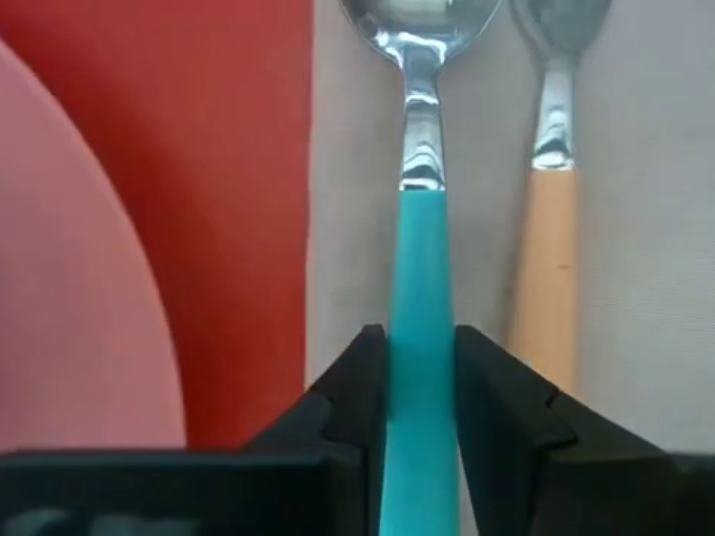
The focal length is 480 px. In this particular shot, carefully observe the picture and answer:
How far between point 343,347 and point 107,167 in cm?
7.6

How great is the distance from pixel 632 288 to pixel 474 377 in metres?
0.056

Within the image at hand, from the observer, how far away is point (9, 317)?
0.129m

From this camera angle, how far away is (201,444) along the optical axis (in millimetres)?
134

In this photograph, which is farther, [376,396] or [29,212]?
[29,212]

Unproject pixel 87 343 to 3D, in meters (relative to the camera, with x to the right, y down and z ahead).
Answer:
(-0.069, 0.019, 0.124)

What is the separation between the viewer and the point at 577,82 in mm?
108

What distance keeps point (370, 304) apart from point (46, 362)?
87mm

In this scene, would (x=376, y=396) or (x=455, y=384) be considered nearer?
(x=376, y=396)

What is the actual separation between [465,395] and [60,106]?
11.1 cm

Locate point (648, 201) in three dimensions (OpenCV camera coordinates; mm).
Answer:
(67, -15, 109)

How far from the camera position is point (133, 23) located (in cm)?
12.2

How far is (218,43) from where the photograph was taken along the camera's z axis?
0.395ft

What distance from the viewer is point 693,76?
4.12 inches

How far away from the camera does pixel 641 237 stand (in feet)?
0.363

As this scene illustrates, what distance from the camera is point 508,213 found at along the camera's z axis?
114 millimetres

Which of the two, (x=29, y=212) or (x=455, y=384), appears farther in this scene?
(x=29, y=212)

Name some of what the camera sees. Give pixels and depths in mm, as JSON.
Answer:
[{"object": "teal spoon", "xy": [419, 252], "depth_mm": 102}, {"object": "orange-handled utensil", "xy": [551, 224], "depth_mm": 110}]
